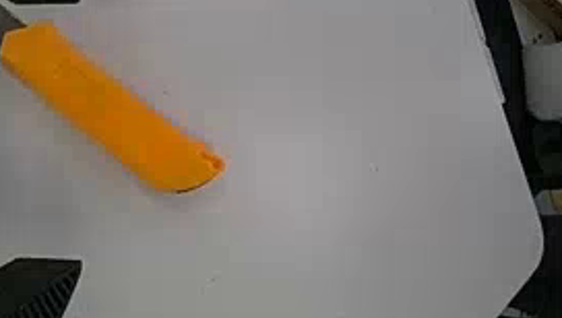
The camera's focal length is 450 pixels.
Depth-wise, the point at (391, 298) or the knife at pixel (110, 108): which comes first?
a) the point at (391, 298)
b) the knife at pixel (110, 108)
b)
If I'm looking through this camera, how far away is the point at (420, 29)?
a) 678mm
b) 423mm
b)
In this picture, how far from the camera is the point at (540, 170)?
a) 4376mm
b) 2153mm
b)
Find the distance between the point at (77, 221) and the camera.
a) 117mm
b) 222mm
c) 423mm
d) 805mm
b)
700mm: is the point at (350, 164) farther than that from the camera?
a) No
b) Yes
a)
How far off is the point at (118, 141) from whoever took this picture?
a) 26mm
b) 53mm
c) 108mm
d) 220mm
d)
